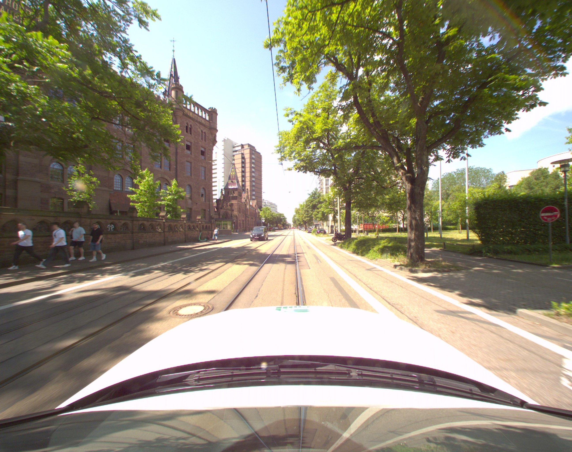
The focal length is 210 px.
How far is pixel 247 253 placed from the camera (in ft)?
42.8

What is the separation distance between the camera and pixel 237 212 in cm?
5764

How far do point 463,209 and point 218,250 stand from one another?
1751 centimetres

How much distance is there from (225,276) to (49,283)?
17.2ft

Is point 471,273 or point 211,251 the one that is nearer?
point 471,273

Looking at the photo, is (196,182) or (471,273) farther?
(196,182)

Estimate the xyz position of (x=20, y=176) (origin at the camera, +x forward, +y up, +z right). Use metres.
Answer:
(19.03, 4.22, -23.93)

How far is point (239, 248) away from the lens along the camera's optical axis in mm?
17005

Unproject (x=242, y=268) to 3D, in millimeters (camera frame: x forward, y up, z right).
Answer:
(8223, -1661, -1813)

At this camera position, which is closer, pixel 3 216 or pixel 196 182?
pixel 3 216

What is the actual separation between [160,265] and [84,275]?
2375mm

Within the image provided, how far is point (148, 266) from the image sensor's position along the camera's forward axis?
919cm

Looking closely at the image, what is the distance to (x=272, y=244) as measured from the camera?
783 inches

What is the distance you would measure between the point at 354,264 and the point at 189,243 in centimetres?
1854

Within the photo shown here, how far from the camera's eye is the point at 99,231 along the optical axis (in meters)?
10.1

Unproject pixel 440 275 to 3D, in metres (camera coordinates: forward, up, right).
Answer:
(7.05, -1.65, 4.95)

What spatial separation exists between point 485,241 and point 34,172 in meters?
35.1

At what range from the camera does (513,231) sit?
34.9 ft

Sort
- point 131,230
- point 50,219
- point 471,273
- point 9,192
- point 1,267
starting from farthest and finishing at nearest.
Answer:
point 9,192, point 131,230, point 50,219, point 1,267, point 471,273

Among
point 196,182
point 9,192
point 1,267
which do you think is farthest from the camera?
point 196,182

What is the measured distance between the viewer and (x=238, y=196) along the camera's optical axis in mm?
58395

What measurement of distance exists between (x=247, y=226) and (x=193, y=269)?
60.2m

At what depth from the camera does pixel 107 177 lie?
25015mm
